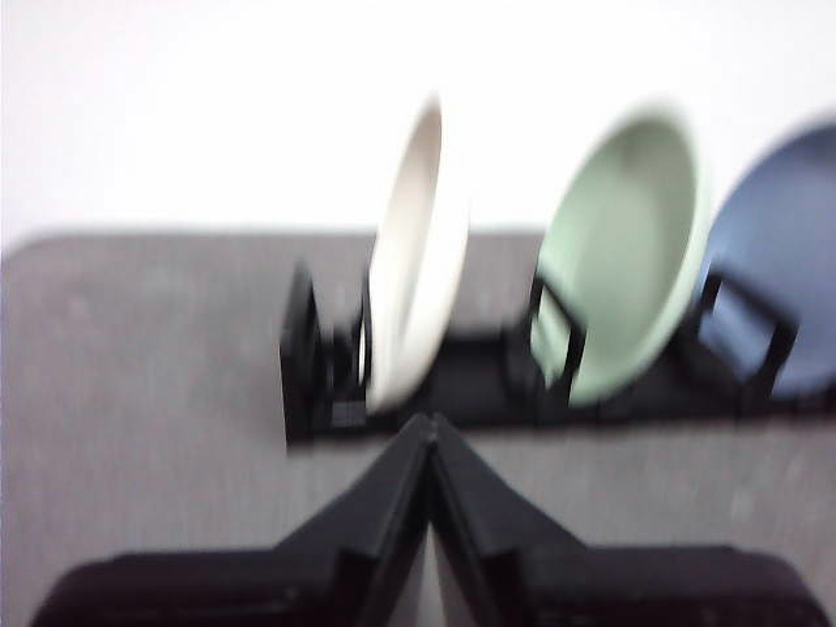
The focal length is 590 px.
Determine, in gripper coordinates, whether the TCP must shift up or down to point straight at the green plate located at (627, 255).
Down
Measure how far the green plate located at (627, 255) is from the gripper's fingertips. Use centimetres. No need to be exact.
33 cm
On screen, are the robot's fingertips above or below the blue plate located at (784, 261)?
Below
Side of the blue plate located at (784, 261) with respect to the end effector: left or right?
Right
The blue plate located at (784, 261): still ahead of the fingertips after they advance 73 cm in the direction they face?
No
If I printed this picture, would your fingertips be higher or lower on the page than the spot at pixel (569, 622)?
Higher
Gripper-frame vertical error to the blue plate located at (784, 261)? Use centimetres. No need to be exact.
Down 6 cm
